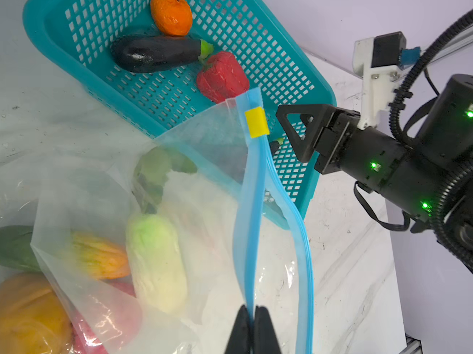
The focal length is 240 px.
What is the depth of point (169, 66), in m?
0.347
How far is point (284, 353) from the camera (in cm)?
41.7
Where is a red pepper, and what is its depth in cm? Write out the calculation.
Position in the image: (222, 82)
Endpoints: (199, 89), (241, 67)
Size in pixels = √((241 - 199)² + (89 - 67)²) = 47 px
Real size ≈ 7.2 cm
Distance = focal length × real size / size in pixels = 240 × 7.2 / 47 = 36.8 cm
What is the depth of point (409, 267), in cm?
69.9
